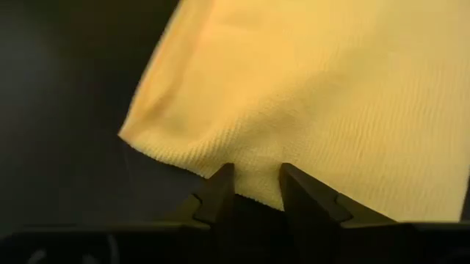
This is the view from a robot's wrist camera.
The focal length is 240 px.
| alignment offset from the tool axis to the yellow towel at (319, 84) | 0.032 m right / 0.038 m up. |
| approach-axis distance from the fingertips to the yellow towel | 0.027 m. |
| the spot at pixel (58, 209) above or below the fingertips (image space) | Below. |
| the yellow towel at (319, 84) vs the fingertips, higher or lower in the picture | Higher. |
